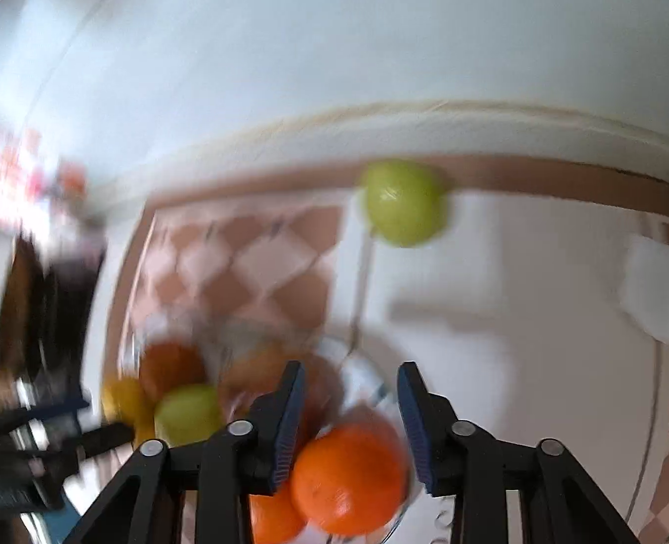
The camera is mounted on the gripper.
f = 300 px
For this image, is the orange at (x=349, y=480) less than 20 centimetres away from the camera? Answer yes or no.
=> Yes.
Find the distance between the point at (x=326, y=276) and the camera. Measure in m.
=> Close to 0.219 metres.
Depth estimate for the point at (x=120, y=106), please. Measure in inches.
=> The point at (x=120, y=106) sits about 7.8 inches away.
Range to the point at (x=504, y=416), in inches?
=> The point at (x=504, y=416) sits about 5.7 inches away.
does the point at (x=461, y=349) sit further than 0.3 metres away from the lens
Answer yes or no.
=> No.
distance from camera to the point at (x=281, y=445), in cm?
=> Close to 7.8 centimetres.
